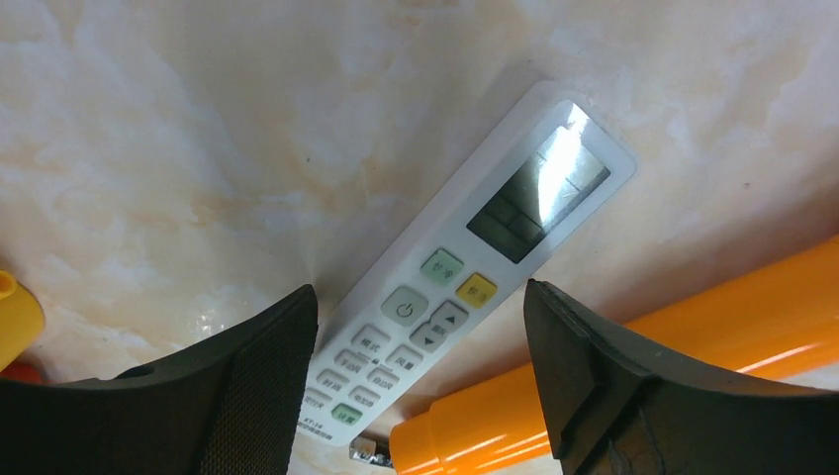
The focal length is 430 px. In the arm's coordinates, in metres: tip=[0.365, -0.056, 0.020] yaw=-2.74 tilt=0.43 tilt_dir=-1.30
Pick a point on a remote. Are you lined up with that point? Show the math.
Remote: at (546, 168)
Spot straight below the gripper: (426, 293)
Gap right in the picture ≈ 0.031 m
Gap up in the picture ≈ 0.049 m
Picture right, in the arm's axes = (cos(yaw), sin(yaw)) = (cos(-2.74), sin(-2.74)) = (-0.920, -0.391)
Picture up, in the arm's axes = (-sin(yaw), cos(yaw)) = (0.391, -0.920)
Move = gap right × picture right + gap up × picture up = 0.031 × (-0.920, -0.391) + 0.049 × (0.391, -0.920) = (-0.009, -0.057) m
Goal = tip + move = (0.365, -0.056) + (-0.009, -0.057) = (0.356, -0.113) m
Length of the move = √((-0.009)² + (-0.057)²) = 0.058 m
Lined up (within 0.02 m)? 0.058 ≥ 0.02, so no
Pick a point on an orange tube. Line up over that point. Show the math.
Orange tube: at (756, 326)
Spot straight below the gripper: (426, 293)
Gap right in the picture ≈ 0.102 m
Gap up in the picture ≈ 0.000 m
Picture right, in the arm's axes = (cos(yaw), sin(yaw)) = (cos(-2.74), sin(-2.74)) = (-0.920, -0.391)
Picture up, in the arm's axes = (-sin(yaw), cos(yaw)) = (0.391, -0.920)
Move = gap right × picture right + gap up × picture up = 0.102 × (-0.920, -0.391) + 0.000 × (0.391, -0.920) = (-0.094, -0.040) m
Goal = tip + move = (0.365, -0.056) + (-0.094, -0.040) = (0.271, -0.096) m
Length of the move = √((-0.094)² + (-0.040)²) = 0.102 m
Lined up already (within 0.02 m)? 0.102 ≥ 0.02, so no
